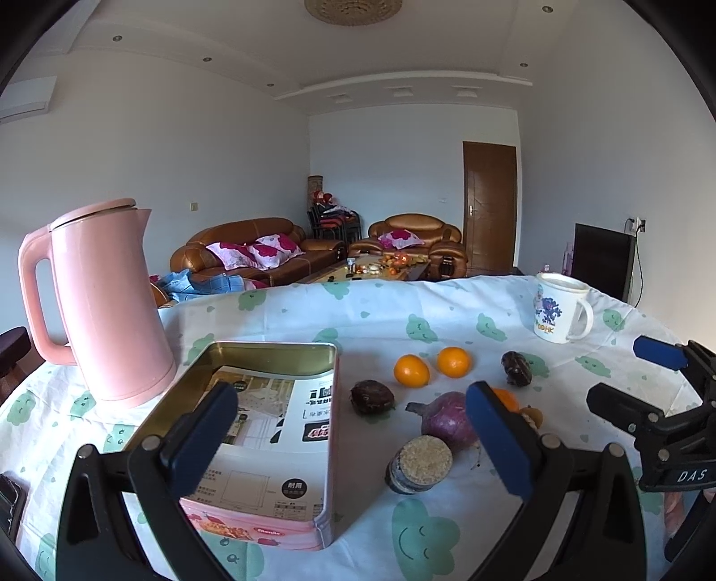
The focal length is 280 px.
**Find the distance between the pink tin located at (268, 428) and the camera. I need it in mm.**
225 mm

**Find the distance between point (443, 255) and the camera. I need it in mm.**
3193 mm

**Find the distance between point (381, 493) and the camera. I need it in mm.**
163 mm

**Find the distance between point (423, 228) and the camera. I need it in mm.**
3699 mm

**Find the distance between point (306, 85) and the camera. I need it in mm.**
2981 mm

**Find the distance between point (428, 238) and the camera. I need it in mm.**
3582 mm

